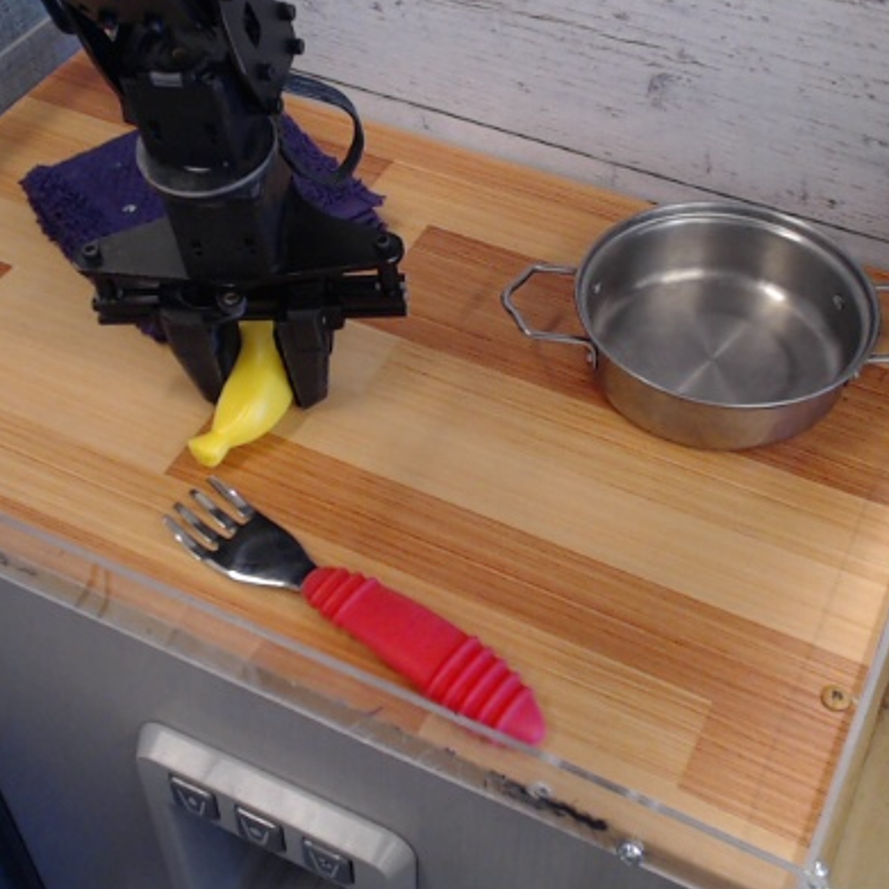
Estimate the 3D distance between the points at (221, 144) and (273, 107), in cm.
1.9
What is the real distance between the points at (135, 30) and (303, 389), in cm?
13.6
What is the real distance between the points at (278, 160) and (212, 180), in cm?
4.7
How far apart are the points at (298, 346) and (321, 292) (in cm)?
2.0
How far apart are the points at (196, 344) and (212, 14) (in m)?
0.129
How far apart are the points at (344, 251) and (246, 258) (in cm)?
3.0
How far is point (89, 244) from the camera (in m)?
0.434
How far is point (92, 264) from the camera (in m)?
0.428
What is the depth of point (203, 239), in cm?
40.8
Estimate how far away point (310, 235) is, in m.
0.428
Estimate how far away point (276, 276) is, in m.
0.419
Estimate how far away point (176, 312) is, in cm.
43.3
